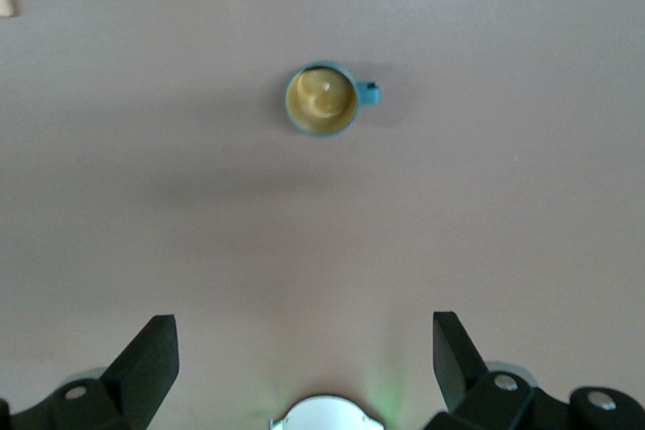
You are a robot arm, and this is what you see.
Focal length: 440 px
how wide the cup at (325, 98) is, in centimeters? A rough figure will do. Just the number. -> 10
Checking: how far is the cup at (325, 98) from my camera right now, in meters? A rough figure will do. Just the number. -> 0.56
